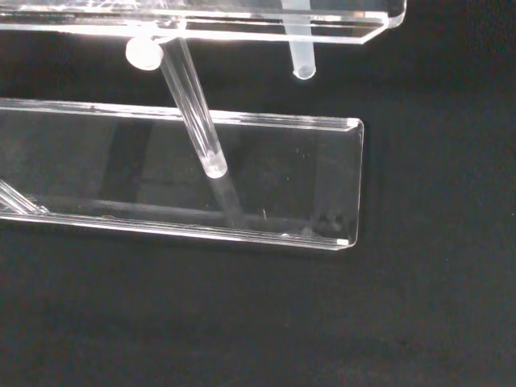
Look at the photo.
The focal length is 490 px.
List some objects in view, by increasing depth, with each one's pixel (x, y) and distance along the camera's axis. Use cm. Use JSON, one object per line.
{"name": "white round cap", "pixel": [145, 54], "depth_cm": 19.4}
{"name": "translucent white tube", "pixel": [302, 52], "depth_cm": 22.2}
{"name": "translucent white tube", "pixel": [176, 66], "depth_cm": 23.4}

